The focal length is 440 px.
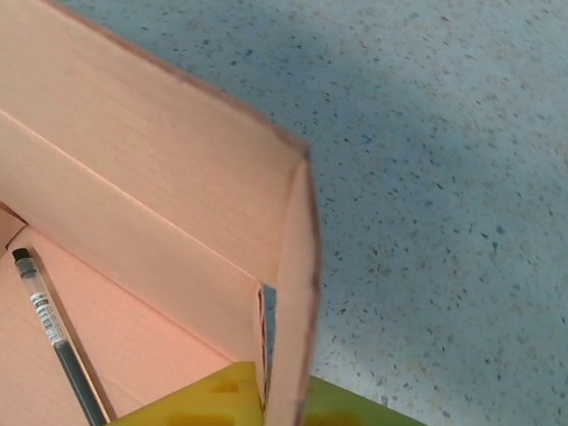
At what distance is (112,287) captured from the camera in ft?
0.680

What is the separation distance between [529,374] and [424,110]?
14.5 centimetres

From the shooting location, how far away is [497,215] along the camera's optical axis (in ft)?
0.772

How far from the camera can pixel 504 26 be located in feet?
0.901

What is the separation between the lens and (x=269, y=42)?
26.3cm

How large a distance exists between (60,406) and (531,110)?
289 mm

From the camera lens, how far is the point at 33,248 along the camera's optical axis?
21.0 centimetres

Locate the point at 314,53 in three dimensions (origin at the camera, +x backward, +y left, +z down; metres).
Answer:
(-0.262, -0.018, -0.094)

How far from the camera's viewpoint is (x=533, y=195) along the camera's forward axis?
0.240 meters

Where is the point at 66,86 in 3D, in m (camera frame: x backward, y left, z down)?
(-0.077, 0.039, -0.023)

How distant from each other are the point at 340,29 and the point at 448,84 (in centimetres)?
7.1

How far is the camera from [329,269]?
22.1cm

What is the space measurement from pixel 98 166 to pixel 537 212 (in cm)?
22.3

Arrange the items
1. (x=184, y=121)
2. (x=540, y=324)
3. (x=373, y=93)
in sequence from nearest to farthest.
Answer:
(x=184, y=121) < (x=540, y=324) < (x=373, y=93)

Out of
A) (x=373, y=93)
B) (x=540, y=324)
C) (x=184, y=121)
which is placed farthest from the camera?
(x=373, y=93)

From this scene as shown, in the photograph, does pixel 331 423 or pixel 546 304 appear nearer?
pixel 331 423

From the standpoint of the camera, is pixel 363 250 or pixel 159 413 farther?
pixel 363 250

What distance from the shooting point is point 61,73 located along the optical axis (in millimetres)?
75

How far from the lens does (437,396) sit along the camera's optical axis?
0.673 ft

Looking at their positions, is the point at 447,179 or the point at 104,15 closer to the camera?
the point at 447,179

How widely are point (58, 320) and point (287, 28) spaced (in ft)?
0.677

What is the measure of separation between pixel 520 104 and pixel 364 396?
0.602ft

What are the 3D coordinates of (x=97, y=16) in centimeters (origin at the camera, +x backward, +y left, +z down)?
(-26.5, 11.5, -12.1)
